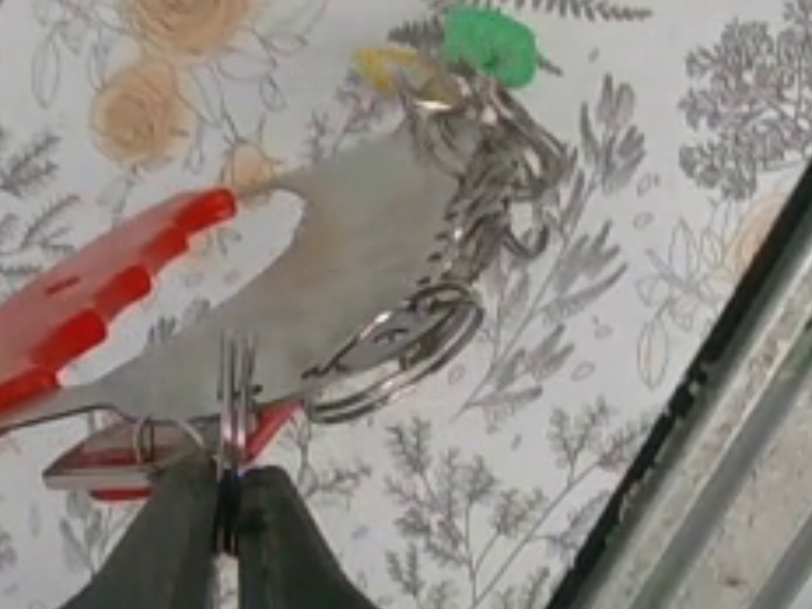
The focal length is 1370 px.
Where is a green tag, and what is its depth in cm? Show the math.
Location: (488, 40)
Opposite edges: (444, 25), (538, 63)
Apparent size = √((538 − 444)² + (63 − 25)²) = 101 px
Actual size ≈ 2.8 cm
Distance from the camera = focal length × actual size / apparent size = 1370 × 2.8 / 101 = 38.0 cm
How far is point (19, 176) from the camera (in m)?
0.43
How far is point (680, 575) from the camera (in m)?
0.41
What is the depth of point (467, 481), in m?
0.42
